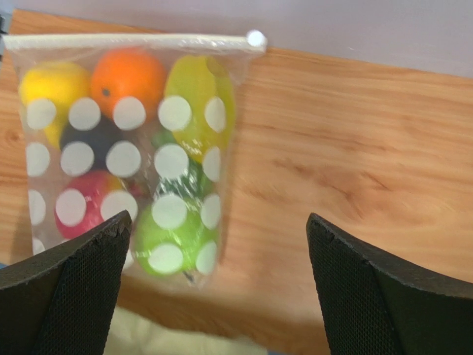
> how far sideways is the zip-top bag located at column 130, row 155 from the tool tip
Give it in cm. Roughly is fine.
Around 8 centimeters to the left.
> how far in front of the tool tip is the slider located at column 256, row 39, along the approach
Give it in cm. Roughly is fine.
26 centimeters or so.
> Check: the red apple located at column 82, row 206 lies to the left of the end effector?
Yes.
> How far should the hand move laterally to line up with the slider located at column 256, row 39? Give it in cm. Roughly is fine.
Roughly 4 centimeters to the right.
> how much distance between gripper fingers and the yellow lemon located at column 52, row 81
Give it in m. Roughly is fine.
Close to 0.24 meters.
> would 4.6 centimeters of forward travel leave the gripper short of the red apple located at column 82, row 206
Yes.
